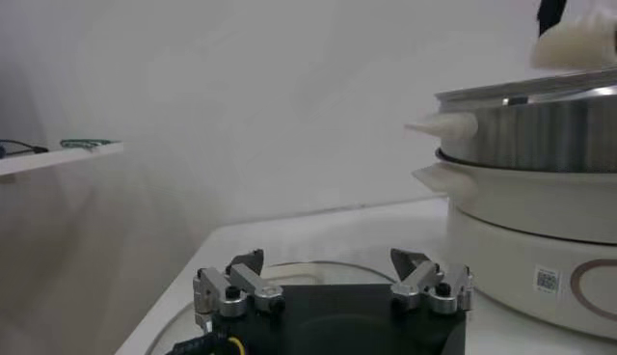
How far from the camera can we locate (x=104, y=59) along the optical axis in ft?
2.061

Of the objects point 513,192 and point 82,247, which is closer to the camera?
point 513,192

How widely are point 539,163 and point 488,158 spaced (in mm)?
44

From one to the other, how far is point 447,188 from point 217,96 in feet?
1.630

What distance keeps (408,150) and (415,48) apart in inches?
7.98

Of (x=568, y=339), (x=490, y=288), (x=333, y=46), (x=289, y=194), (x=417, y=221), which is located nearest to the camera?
(x=568, y=339)

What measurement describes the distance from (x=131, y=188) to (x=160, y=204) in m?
0.069

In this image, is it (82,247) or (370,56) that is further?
(82,247)

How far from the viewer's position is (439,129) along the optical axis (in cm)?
31.0

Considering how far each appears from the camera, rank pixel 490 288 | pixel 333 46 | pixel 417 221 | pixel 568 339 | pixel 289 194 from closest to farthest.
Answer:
pixel 568 339, pixel 490 288, pixel 417 221, pixel 333 46, pixel 289 194

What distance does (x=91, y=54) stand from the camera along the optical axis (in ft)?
2.054

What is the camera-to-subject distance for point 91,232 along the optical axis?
0.703 meters

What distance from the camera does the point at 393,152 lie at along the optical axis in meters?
0.674

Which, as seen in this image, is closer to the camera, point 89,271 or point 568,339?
point 568,339

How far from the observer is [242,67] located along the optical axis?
634 millimetres

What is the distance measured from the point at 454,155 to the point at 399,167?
34.8 cm

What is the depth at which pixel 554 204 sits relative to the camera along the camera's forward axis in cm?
25.2

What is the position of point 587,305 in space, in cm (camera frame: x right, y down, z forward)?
(22.1, 10.0, 25.1)

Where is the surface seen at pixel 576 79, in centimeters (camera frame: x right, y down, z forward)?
(19.4, -7.3, 22.9)

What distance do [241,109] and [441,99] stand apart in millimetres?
420

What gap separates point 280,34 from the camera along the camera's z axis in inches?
24.48

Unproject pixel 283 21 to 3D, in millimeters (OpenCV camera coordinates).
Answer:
(-54, -310, 617)

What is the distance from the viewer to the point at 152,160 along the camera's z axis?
67.2 centimetres
